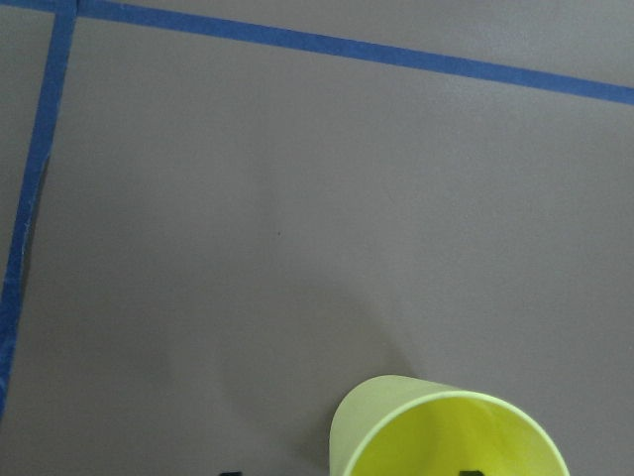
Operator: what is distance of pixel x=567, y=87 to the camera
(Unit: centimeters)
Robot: The depth is 25.0cm.
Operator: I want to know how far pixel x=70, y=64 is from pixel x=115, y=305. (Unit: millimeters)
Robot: Straight line: 119mm.
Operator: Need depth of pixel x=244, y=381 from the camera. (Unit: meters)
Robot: 0.217m.
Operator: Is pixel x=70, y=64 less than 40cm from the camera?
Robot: Yep
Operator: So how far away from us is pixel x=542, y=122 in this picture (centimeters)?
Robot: The depth is 24.7cm.
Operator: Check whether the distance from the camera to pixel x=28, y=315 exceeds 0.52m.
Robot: Nope
